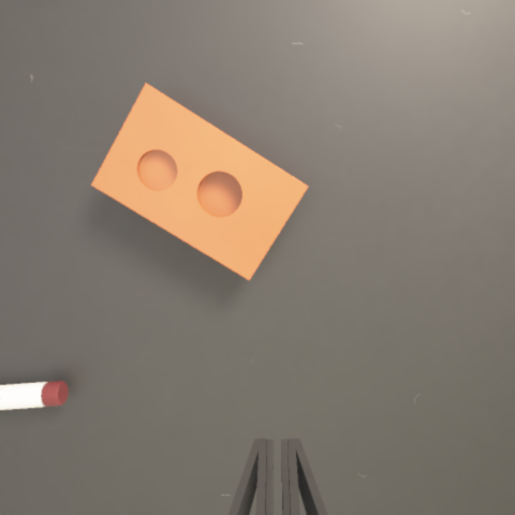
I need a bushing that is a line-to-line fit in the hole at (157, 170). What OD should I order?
0.02 meters
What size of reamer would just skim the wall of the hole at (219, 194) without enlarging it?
0.02 meters
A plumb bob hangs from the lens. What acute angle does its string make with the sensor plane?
79°
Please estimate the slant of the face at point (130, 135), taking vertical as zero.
90°
